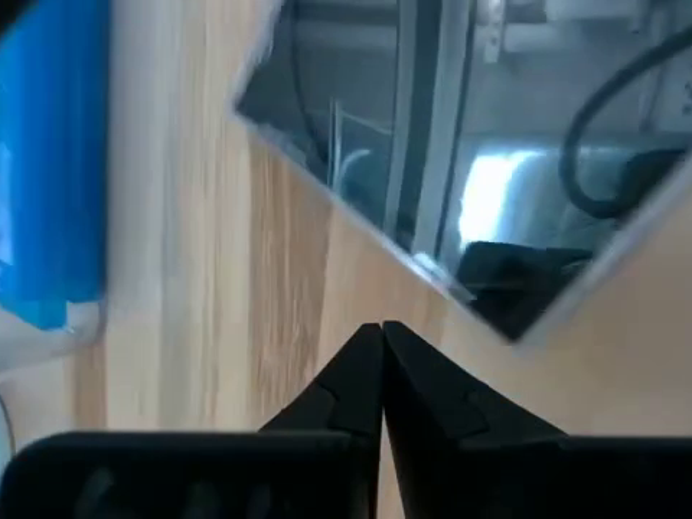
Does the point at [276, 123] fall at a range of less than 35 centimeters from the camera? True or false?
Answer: true
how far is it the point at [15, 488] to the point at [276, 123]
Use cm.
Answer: 16.5 centimeters
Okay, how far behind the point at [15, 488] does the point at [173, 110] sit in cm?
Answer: 18.0 centimeters
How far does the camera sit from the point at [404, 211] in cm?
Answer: 16.0 centimeters
